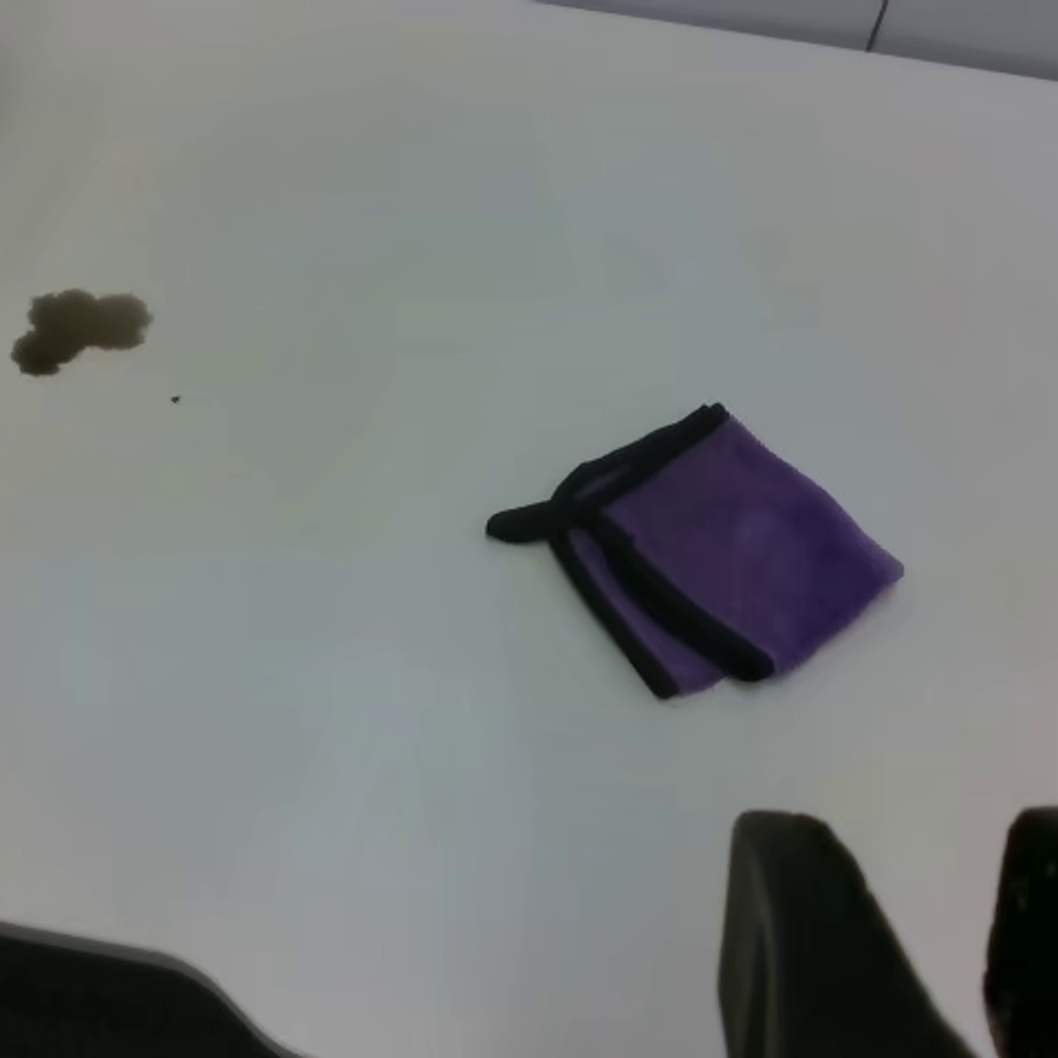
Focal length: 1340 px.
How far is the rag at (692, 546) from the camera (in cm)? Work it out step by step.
True size ≈ 11.9 cm
Edges: (600, 458), (808, 658)
Size in pixels = √((808 - 600)² + (658 - 458)²) = 289 px
Depth = focal length × true size / size in pixels = 1340 × 11.9 / 289 = 55.2 cm
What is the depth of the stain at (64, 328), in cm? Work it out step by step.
True size ≈ 6.2 cm
Edges: (14, 345), (144, 303)
Size in pixels = √((144 - 14)² + (345 - 303)²) = 137 px
Depth = focal length × true size / size in pixels = 1340 × 6.2 / 137 = 60.6 cm
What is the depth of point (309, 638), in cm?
53.4
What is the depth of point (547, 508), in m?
0.56
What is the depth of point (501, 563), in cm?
55.5
